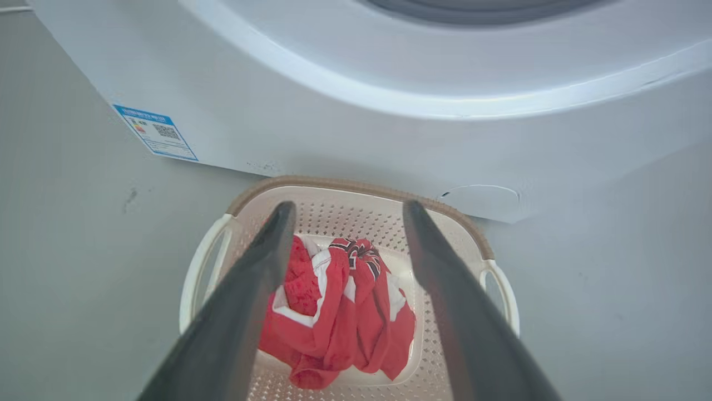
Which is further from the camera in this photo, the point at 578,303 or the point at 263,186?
the point at 578,303

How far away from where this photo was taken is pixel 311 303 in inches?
11.94

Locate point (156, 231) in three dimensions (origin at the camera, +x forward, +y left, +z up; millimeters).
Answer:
(415, 302, -57)

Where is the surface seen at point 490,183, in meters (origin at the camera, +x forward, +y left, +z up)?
(0.365, -0.182, 0.015)

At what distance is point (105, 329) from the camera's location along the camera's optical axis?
36.0 centimetres

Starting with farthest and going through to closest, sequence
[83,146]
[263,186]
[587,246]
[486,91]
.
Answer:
[587,246], [83,146], [263,186], [486,91]

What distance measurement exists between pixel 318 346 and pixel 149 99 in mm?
325

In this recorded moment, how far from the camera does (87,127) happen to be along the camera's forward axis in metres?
0.46

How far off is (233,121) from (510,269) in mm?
501

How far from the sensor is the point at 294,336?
28.0 cm

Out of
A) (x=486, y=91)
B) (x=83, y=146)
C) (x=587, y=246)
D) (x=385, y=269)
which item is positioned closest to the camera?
(x=486, y=91)

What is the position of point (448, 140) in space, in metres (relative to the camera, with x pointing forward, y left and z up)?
(0.296, -0.102, 0.058)

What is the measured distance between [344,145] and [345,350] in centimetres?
22.2

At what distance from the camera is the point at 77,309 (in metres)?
0.36

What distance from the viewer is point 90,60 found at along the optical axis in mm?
260

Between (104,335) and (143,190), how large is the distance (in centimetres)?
21.1

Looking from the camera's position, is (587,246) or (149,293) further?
(587,246)

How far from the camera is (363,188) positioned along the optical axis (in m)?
0.33

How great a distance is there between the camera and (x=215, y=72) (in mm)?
254

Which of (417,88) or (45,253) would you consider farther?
(45,253)

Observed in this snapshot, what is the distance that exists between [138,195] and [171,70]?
268mm

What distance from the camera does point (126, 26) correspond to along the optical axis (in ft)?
0.72

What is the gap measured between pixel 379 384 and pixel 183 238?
354mm
